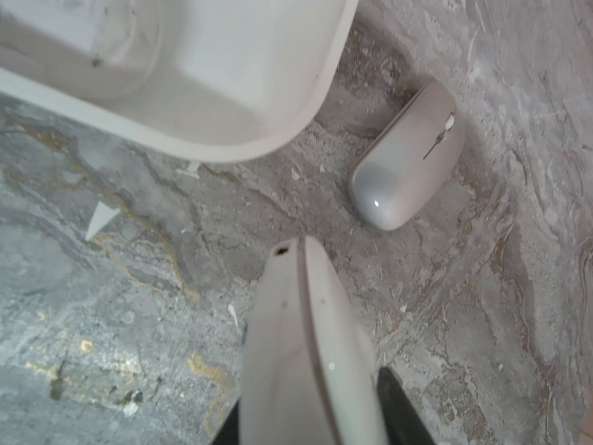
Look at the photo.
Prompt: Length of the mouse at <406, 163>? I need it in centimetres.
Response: 10.3

